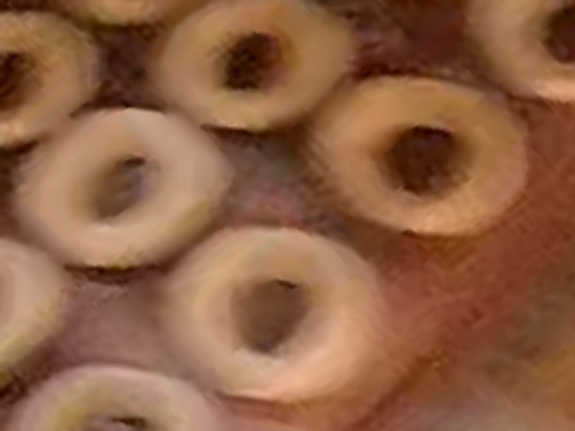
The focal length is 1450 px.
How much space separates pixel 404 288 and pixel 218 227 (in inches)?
3.42

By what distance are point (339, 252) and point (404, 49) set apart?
0.11 m

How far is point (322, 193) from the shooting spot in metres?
0.64

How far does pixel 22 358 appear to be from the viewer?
62.0 cm

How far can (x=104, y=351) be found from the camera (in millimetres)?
615

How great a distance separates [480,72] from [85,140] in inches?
7.29

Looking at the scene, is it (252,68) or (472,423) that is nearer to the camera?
(472,423)

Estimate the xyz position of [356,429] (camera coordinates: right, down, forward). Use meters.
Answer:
(0.029, 0.090, 0.605)

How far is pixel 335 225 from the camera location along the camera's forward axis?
639 millimetres

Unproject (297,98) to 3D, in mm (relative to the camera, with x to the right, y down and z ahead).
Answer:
(4, -54, 664)

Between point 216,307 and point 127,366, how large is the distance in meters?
0.05

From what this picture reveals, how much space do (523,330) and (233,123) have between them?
6.38 inches

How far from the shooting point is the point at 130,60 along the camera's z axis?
2.278 ft

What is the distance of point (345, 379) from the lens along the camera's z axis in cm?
61.1

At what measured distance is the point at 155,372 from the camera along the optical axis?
608 mm

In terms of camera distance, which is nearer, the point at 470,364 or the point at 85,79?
the point at 470,364

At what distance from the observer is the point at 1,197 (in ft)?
2.17

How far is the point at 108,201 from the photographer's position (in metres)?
0.66

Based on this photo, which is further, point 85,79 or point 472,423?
point 85,79

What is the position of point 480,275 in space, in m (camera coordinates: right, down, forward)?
(0.084, 0.026, 0.627)

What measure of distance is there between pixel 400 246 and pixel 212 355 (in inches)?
3.80
